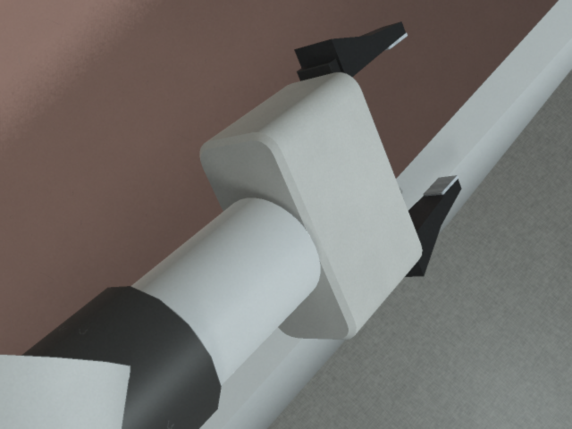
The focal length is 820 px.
Prompt: Could you estimate how far the surface at (290, 416) is from the camera? Use inches.
Response: approximately 61.0 inches

Prompt: Range to the surface at (307, 144)? Use inches.
Response: approximately 12.4 inches

Prompt: How far away from the viewer does the surface at (138, 381) sit? Use inches.
Response: approximately 9.5 inches

Prompt: distance from camera to the surface at (448, 267)? Use inches.
Response: approximately 63.7 inches

